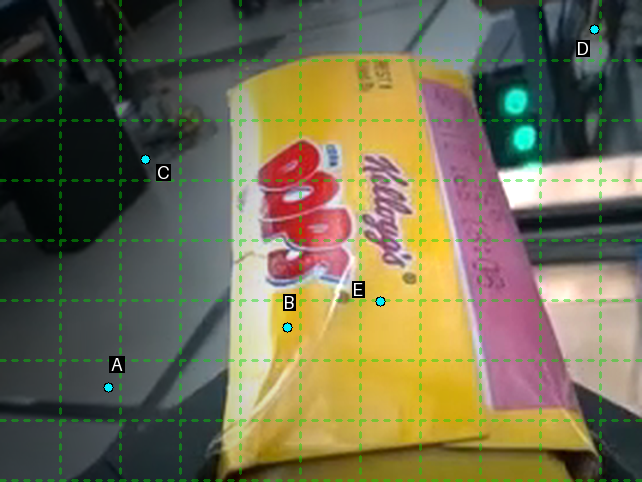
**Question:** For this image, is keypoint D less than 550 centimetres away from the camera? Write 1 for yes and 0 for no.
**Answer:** 1

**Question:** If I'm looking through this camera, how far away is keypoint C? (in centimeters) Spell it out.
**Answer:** four hundred twenty-three centimetres

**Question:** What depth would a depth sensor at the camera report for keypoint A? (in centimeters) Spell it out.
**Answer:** two hundred forty-two centimetres

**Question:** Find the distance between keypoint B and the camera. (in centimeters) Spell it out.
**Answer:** eight centimetres

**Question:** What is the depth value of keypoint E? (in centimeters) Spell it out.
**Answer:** nine centimetres

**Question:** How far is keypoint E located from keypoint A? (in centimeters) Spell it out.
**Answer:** two hundred forty-eight centimetres

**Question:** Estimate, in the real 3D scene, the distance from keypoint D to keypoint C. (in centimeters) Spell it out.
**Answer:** two hundred forty-eight centimetres

